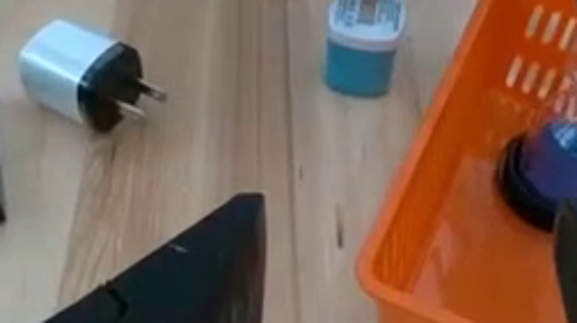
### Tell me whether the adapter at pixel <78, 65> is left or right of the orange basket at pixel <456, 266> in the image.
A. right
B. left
B

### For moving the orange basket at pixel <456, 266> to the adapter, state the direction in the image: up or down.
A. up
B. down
A

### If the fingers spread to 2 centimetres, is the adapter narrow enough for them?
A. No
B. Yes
A

